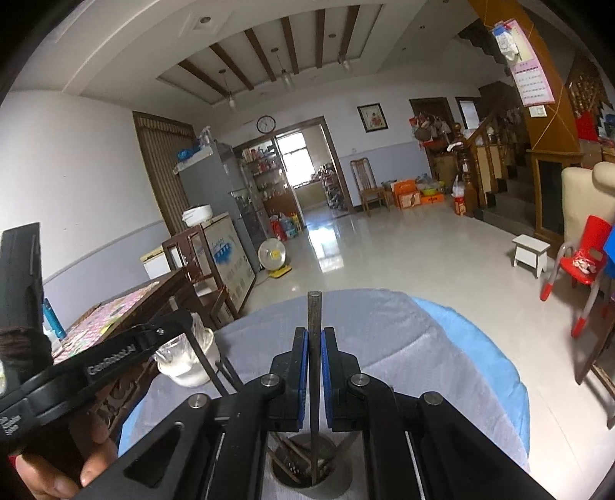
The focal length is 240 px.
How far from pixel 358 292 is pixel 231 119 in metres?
4.601

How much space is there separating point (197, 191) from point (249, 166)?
6.060ft

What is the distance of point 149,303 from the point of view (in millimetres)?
669

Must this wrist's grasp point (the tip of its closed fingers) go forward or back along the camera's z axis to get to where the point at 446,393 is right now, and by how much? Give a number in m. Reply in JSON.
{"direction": "forward", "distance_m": 0.171}

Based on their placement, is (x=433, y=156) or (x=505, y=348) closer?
(x=505, y=348)

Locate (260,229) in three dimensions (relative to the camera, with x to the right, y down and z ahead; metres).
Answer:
(-0.760, -0.624, 3.444)

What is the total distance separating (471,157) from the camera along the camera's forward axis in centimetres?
210.6

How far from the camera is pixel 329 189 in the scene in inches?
185.12

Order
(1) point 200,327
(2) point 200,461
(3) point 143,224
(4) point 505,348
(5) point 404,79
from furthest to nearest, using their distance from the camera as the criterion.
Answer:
(5) point 404,79 → (3) point 143,224 → (4) point 505,348 → (1) point 200,327 → (2) point 200,461

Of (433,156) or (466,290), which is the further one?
(433,156)

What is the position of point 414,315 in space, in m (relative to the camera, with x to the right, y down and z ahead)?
(0.241, 0.101, 0.508)

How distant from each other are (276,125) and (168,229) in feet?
9.583

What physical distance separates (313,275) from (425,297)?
1240 mm

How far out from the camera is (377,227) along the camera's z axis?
10.741ft

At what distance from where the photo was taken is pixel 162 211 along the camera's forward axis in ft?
7.138

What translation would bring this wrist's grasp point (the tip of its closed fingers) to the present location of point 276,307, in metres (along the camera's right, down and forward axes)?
(-0.115, 0.080, 0.639)

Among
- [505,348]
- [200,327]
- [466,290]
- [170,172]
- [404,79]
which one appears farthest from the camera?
[404,79]

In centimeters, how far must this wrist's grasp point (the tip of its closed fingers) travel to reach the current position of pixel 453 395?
32.2

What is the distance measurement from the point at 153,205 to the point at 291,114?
10.180 ft

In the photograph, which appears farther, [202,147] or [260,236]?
[260,236]

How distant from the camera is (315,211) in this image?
4981 mm

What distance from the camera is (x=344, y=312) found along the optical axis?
624 millimetres

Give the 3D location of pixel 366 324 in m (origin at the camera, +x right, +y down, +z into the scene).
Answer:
(0.132, 0.126, 0.548)

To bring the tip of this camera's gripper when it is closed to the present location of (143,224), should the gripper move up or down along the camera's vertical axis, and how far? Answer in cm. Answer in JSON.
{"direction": "up", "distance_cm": 49.0}

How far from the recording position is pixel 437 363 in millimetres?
360

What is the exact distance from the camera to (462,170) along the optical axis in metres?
2.339

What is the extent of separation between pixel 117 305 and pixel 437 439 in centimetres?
110.5
